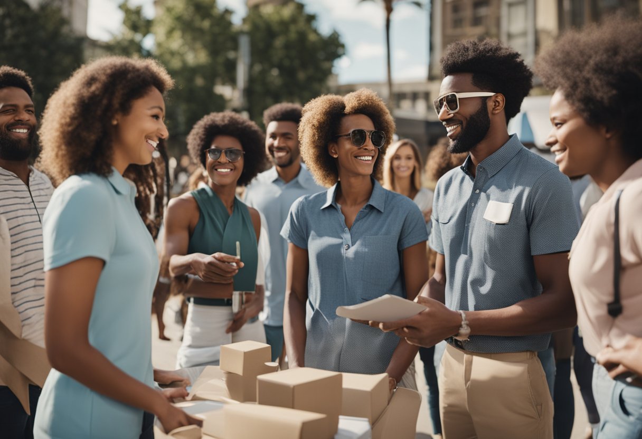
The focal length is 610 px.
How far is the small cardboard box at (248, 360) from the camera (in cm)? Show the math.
Edges: (219, 359), (271, 359)
True span ≈ 18.3 cm
Apparent span = 271 − 219 = 52 px
Depth = focal length × true span ÷ apparent span = 610 × 18.3 ÷ 52 = 214.7 cm
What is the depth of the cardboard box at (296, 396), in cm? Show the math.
Edges: (257, 402), (342, 402)
True span ≈ 25.2 cm
Apparent span = 342 − 257 = 85 px
Depth = focal length × true span ÷ apparent span = 610 × 25.2 ÷ 85 = 180.8 cm
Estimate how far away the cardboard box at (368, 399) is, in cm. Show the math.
Edges: (372, 374), (372, 425)
True span ≈ 16.5 cm
Apparent span = 425 − 374 = 51 px
Depth = focal length × true span ÷ apparent span = 610 × 16.5 ÷ 51 = 197.4 cm
